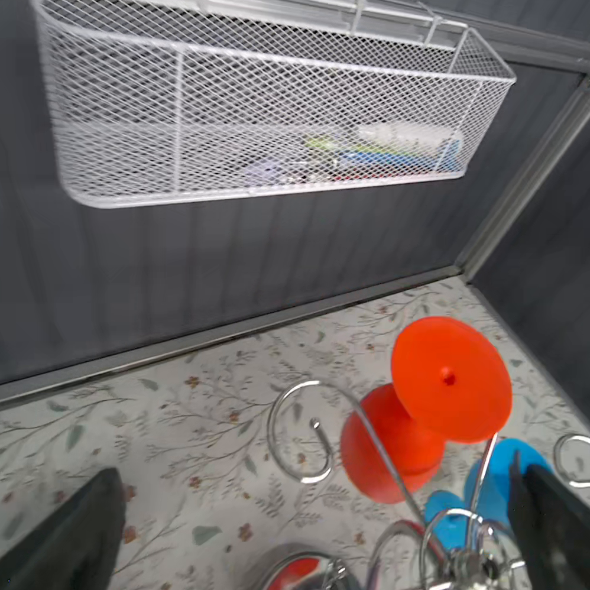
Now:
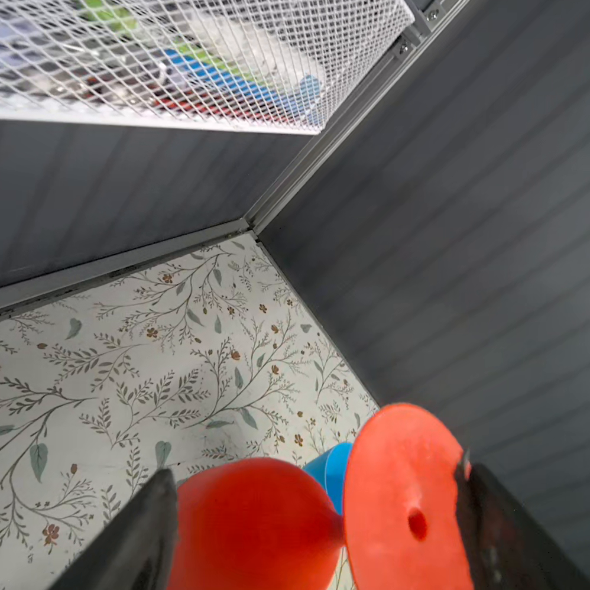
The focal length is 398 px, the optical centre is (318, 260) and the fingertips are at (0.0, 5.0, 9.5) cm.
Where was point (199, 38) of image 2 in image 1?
[365, 139]
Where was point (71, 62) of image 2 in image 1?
[293, 168]
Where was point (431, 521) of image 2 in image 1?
[456, 383]
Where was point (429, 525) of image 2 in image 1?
[457, 380]
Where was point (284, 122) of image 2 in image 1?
[422, 173]
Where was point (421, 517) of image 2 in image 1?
[452, 377]
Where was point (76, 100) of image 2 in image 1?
[295, 183]
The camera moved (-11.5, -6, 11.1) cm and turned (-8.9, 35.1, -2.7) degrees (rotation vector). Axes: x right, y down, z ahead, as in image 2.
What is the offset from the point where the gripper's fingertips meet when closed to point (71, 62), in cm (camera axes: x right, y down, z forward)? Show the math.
In image 1: (293, 168)
Lens distortion: small
Without the rotation = (293, 168) rotated by (8.9, -35.1, 2.7) degrees = (-4, 52)
Parallax in x = -4 - 71 = -75 px
Pixels from centre = -4 - 318 = -322 px
Depth = (focal length * move right - pixels from centre * move ahead) / parallax = (398 * (-11.5) - (-322) * 11.1) / (-75) = (-4577 - (-3574.2)) / (-75) = -1002.8 / (-75) = 13.4 cm
Right of the camera ~ -8.3 cm
Down from the camera ~ -6.3 cm
Offset = (right, down, depth) - fingertips = (-8.3, -6.3, 13.4) - (0.0, 5.0, 9.5) = (-8.3, -11.3, 3.9) cm
Between the fingers? no
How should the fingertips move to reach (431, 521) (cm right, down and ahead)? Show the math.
In image 1: (456, 383)
Lens distortion: small
Without the rotation = (456, 383) rotated by (8.9, -35.1, 2.7) degrees = (199, 315)
Parallax in x = 199 - 431 = -232 px
Pixels from centre = 199 - 318 = -119 px
Depth = (focal length * move right - pixels from centre * move ahead) / parallax = (398 * (-11.5) - (-119) * 11.1) / (-232) = (-4577 - (-1320.9)) / (-232) = -3256.1 / (-232) = 14.0 cm
Right of the camera ~ 4.0 cm
Down from the camera ~ 8.5 cm
Offset = (right, down, depth) - fingertips = (4.0, 8.5, 14.0) - (0.0, 5.0, 9.5) = (4.0, 3.5, 4.5) cm
Between the fingers? no
